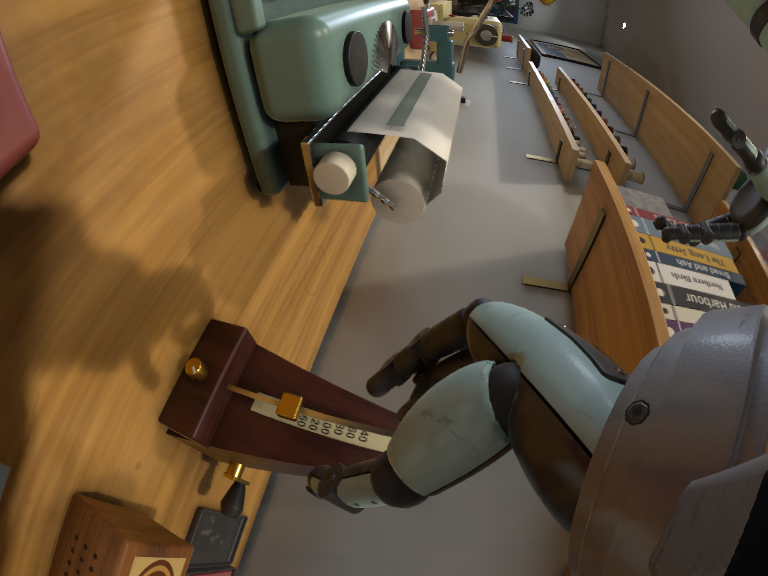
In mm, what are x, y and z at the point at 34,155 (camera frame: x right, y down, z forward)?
(-170, -64, 94)

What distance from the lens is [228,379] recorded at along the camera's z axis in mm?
238

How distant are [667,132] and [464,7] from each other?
2.204 metres

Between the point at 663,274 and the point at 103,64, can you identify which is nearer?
the point at 103,64

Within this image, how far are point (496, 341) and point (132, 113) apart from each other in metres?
0.226

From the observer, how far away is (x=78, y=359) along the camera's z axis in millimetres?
139

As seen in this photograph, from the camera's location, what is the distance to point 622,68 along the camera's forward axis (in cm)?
109.4

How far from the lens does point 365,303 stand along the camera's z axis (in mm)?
602

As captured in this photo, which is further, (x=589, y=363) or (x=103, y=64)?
(x=103, y=64)

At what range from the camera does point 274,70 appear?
197mm

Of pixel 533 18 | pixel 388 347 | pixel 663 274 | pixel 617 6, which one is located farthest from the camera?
pixel 533 18

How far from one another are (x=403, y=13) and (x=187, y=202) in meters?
0.350

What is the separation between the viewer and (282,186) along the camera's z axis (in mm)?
293

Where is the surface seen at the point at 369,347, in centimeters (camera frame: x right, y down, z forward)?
(-2.3, 9.6, 54.5)

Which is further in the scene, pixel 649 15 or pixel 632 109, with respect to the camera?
pixel 649 15

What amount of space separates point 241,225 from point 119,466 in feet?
0.745

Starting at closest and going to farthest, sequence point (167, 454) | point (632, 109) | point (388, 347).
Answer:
1. point (167, 454)
2. point (388, 347)
3. point (632, 109)

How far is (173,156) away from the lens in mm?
192

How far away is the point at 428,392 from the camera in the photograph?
0.084m

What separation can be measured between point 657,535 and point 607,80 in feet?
6.681

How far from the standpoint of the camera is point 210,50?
19.1cm

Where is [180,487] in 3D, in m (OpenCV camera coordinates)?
(-0.180, 0.176, 0.228)

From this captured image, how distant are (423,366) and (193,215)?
199 millimetres
